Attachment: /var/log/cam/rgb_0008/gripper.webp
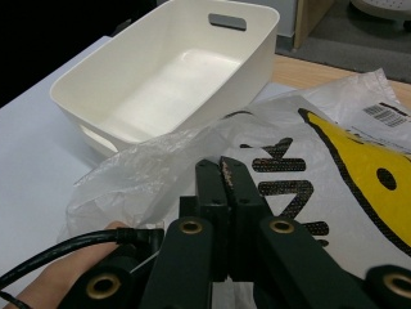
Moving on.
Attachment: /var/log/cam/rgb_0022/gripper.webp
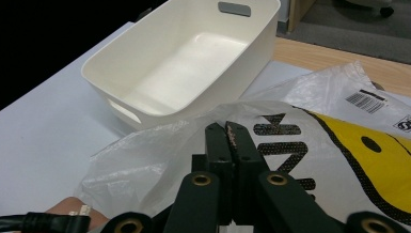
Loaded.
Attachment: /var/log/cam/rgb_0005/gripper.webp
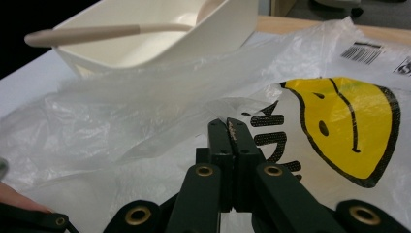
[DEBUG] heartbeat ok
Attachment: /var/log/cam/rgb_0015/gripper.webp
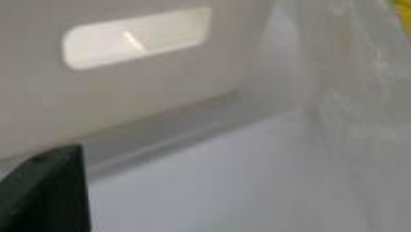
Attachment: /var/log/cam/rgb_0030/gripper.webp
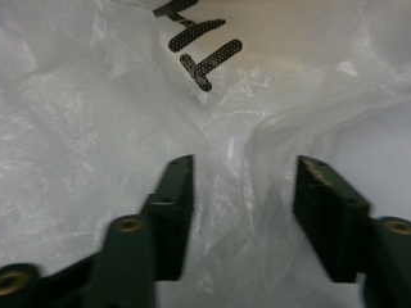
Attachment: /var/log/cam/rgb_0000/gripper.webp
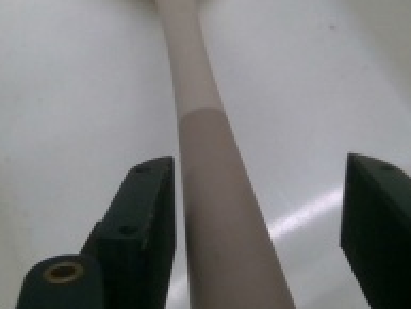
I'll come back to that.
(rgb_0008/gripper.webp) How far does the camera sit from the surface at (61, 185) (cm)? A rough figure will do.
36 cm
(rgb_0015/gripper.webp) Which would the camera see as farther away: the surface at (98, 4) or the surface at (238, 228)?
the surface at (238, 228)
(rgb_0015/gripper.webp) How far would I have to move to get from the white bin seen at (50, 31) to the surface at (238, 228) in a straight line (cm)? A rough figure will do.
12 cm
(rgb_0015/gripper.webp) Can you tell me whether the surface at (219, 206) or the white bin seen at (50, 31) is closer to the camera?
the white bin seen at (50, 31)
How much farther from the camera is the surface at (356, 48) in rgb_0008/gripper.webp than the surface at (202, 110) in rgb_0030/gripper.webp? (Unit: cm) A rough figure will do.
126 cm
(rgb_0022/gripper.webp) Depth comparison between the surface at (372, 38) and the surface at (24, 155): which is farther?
the surface at (372, 38)
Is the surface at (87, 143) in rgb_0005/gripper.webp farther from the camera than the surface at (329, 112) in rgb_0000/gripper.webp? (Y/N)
Y
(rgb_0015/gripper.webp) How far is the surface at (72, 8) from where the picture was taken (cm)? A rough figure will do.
15 cm
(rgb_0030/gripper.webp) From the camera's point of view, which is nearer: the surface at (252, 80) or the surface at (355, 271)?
the surface at (355, 271)
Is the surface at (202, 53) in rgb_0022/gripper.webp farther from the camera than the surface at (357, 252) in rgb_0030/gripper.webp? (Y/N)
Y
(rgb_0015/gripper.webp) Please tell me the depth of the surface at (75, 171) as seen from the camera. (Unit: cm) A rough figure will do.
9 cm
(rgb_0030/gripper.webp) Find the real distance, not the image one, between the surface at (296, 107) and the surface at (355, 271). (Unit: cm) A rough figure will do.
10 cm
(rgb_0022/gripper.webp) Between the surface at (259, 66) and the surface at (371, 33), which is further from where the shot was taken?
the surface at (371, 33)
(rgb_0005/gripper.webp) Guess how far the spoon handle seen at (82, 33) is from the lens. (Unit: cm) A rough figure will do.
24 cm
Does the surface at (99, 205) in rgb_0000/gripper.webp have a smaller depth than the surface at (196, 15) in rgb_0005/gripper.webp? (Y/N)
Y
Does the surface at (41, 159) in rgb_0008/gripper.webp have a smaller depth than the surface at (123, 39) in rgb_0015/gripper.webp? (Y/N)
N
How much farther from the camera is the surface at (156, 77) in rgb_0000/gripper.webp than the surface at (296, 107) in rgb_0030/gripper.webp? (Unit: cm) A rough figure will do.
6 cm
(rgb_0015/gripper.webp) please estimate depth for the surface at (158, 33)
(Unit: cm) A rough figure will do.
30 cm
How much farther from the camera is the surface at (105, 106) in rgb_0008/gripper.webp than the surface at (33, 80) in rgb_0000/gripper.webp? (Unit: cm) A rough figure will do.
20 cm
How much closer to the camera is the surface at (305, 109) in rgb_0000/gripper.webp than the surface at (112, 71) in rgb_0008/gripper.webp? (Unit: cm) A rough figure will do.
20 cm
